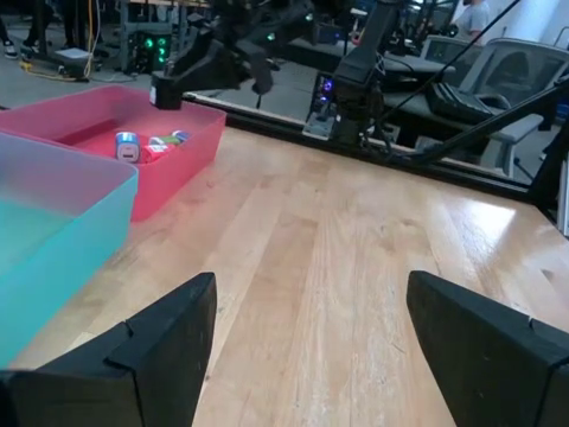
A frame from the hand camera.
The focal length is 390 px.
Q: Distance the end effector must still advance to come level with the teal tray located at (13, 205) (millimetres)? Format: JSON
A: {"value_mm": 265}
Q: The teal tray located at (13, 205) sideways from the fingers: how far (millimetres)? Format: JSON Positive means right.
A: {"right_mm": -273}
